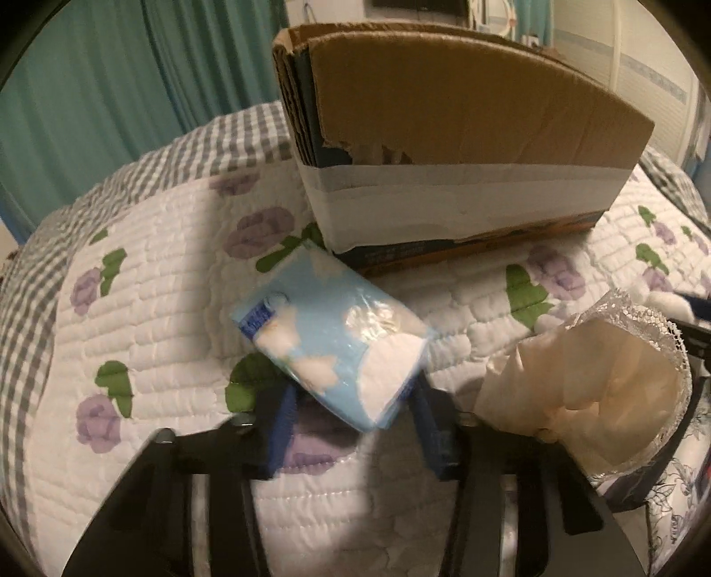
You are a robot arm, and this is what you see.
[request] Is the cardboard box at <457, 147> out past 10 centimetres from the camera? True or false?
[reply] false
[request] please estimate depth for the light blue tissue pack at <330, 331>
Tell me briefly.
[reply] About 10.1 centimetres.
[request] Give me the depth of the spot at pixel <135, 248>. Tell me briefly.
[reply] 15.9 centimetres, roughly.
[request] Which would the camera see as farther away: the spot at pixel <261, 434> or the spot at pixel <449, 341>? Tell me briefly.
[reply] That's the spot at pixel <449, 341>.
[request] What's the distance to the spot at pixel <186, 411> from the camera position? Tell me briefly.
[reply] Maybe 11.0 centimetres.
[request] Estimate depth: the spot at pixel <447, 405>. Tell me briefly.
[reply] About 8.7 centimetres.
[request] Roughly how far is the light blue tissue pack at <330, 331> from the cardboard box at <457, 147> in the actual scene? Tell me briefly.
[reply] Around 7.9 centimetres, point to point.
